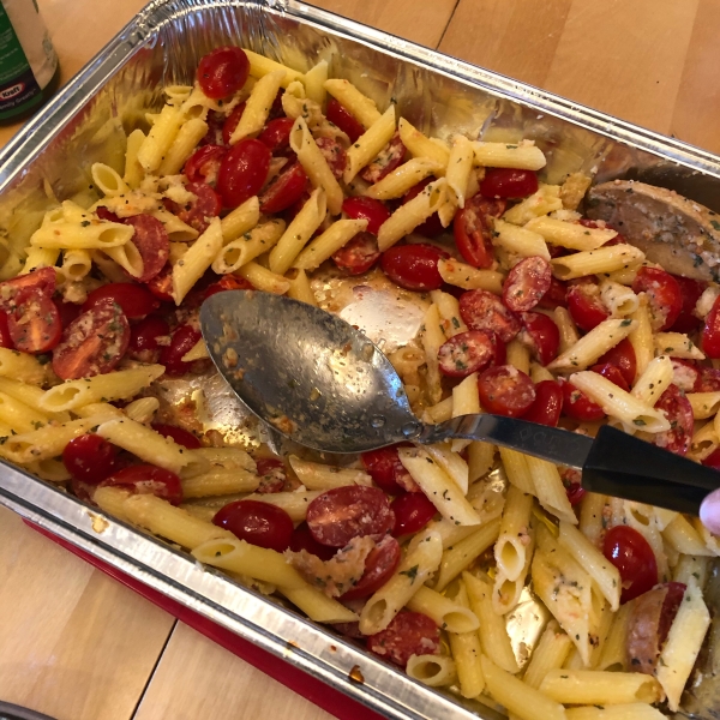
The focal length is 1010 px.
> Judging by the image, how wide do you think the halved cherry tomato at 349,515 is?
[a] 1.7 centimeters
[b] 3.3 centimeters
[a] 1.7 centimeters
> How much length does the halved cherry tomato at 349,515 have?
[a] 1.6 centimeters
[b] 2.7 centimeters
[b] 2.7 centimeters
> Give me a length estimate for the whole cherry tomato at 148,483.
2.5 centimeters
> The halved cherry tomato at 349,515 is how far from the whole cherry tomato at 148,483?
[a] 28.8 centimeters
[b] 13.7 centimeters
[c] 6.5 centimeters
[c] 6.5 centimeters
